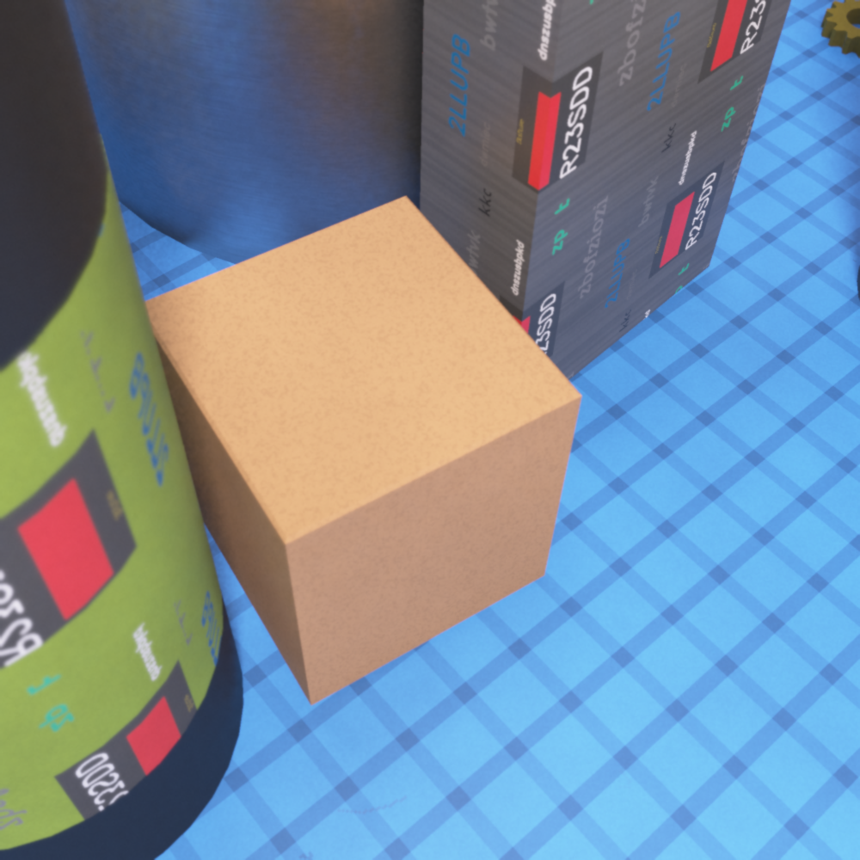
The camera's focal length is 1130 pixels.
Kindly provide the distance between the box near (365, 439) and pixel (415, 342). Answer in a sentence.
I get 27 mm.
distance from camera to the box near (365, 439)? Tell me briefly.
Around 220 mm.
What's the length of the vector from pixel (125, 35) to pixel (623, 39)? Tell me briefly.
Straight line: 137 mm.
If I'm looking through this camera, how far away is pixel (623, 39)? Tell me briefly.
233 mm, roughly.
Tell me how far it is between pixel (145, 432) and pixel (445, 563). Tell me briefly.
About 100 mm, straight-line.
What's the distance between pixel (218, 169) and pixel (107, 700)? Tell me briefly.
Straight line: 179 mm.
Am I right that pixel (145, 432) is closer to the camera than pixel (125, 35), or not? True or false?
True.
